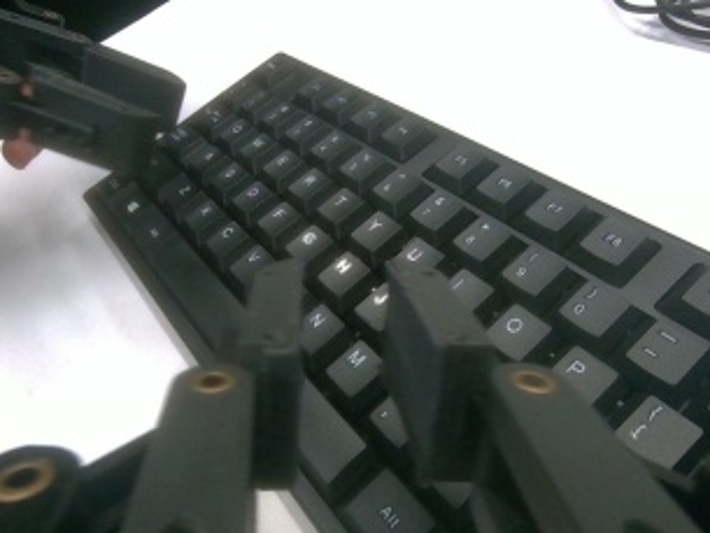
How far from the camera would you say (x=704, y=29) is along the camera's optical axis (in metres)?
0.226

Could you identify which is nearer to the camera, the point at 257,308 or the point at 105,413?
the point at 257,308

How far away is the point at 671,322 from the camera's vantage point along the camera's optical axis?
0.459 ft

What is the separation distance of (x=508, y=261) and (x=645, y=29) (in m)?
0.153

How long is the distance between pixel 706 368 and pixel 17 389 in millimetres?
228

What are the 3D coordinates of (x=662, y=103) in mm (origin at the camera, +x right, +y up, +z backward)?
(118, 63, -210)

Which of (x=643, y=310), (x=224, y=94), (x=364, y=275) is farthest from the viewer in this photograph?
(x=224, y=94)

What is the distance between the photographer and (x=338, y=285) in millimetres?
166

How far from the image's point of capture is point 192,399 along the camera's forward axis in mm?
64

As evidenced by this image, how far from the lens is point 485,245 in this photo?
0.537 ft

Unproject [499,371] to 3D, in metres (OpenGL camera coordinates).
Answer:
(0.020, -0.015, -0.075)

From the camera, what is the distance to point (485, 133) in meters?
0.218

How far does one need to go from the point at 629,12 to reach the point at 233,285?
21.8 centimetres

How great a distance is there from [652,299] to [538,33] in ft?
0.533

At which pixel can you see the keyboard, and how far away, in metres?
[506,240], 0.163 metres

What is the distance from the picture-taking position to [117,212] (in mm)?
216

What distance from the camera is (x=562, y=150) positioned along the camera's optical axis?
0.205 meters

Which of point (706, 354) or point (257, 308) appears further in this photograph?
point (706, 354)
